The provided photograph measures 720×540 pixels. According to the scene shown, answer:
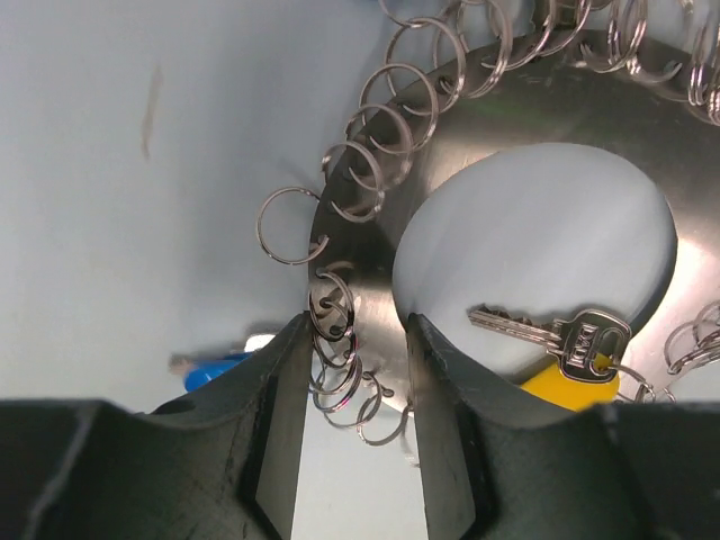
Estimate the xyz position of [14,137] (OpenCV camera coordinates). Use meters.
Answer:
(-0.099, -0.038, 0.123)

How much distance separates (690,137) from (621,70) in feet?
0.09

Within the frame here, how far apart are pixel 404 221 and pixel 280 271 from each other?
0.144 ft

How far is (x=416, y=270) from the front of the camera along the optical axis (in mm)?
137

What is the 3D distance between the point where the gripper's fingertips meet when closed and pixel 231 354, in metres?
0.05

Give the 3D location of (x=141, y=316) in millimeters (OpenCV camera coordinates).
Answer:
(-78, 15, 153)

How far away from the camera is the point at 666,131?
113 millimetres

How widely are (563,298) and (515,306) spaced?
15mm

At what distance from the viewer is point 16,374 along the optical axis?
16.9cm

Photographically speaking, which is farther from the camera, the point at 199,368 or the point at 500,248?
the point at 199,368

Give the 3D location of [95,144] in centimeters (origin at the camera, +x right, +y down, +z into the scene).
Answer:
(-7.6, -3.7, 12.4)

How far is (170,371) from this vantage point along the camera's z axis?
6.53 inches

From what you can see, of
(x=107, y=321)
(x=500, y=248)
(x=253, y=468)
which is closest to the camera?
(x=253, y=468)

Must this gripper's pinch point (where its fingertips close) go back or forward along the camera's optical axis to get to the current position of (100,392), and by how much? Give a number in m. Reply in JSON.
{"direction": "forward", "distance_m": 0.023}

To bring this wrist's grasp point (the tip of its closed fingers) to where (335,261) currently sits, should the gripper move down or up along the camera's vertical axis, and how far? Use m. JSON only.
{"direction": "up", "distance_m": 0.021}

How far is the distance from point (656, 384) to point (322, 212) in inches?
5.26

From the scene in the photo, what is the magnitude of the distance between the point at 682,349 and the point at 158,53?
0.608ft

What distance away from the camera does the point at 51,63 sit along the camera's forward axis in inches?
4.48

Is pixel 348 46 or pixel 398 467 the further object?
pixel 398 467

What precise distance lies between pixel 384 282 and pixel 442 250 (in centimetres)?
2.1

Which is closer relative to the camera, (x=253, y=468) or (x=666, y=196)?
(x=253, y=468)

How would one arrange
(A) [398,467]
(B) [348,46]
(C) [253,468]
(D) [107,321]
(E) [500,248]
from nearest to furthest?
(C) [253,468] → (B) [348,46] → (E) [500,248] → (D) [107,321] → (A) [398,467]

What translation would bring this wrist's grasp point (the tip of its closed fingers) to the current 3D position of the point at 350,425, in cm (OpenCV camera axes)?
(-0.4, 4.4, 2.7)

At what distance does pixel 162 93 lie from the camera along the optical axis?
0.383ft

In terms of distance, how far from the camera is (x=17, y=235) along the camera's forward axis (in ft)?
0.46

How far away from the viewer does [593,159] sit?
0.12 metres

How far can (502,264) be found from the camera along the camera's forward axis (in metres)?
0.14
